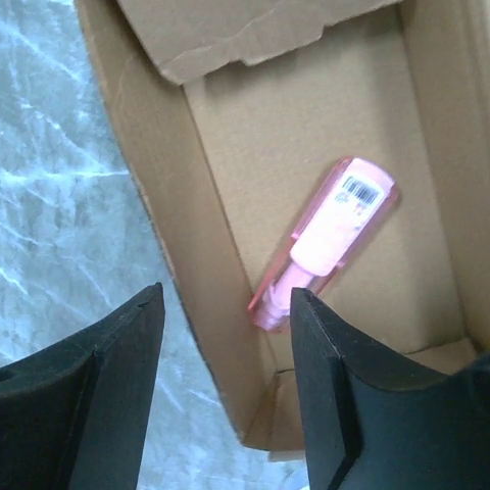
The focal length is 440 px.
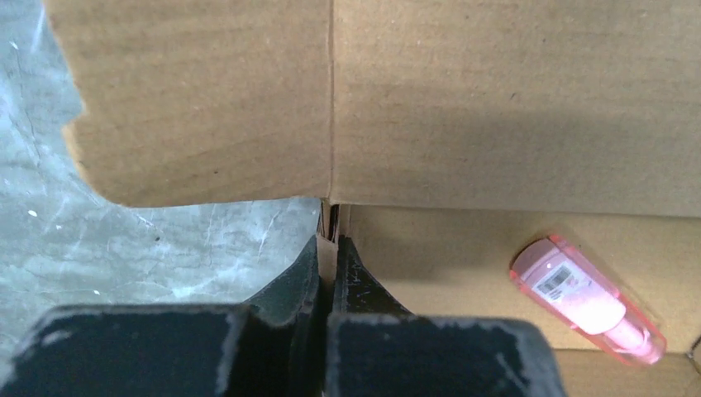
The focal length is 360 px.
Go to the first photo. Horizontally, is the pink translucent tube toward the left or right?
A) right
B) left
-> A
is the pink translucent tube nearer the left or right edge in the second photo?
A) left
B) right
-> B
